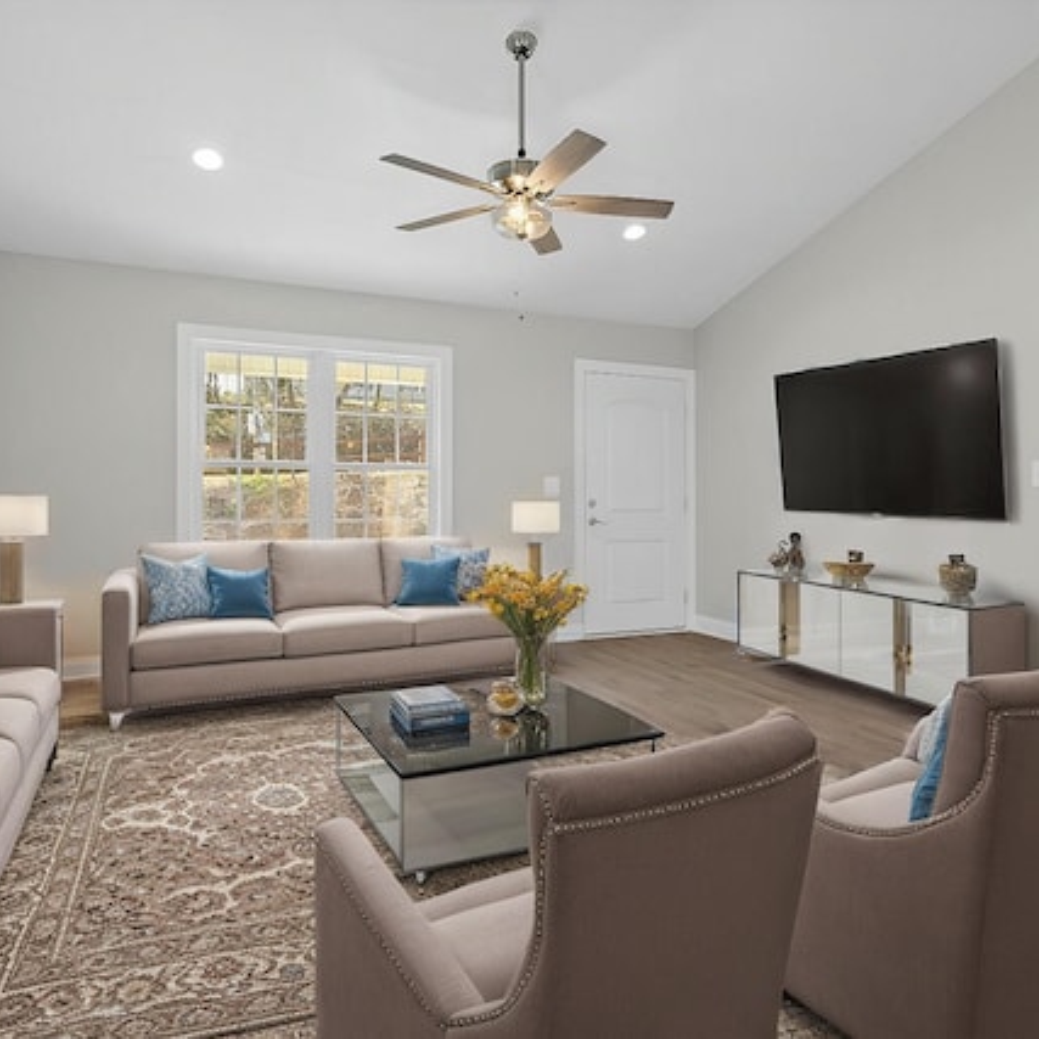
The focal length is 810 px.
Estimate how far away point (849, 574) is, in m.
4.906
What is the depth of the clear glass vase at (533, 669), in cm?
297.5
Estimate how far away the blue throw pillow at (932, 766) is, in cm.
152.9
